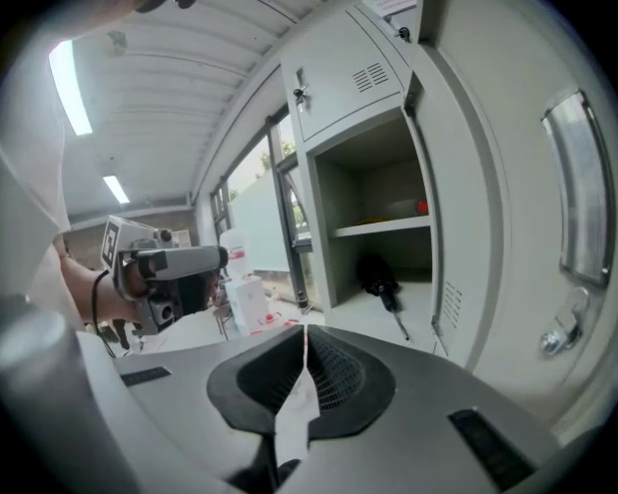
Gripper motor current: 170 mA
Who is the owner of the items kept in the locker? The owner of the items cannot be determined from the photo.
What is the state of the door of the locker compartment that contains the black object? It is open.
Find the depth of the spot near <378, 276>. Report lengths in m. 0.44 meters.
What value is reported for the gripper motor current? 170 mA
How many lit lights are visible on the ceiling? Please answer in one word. Two
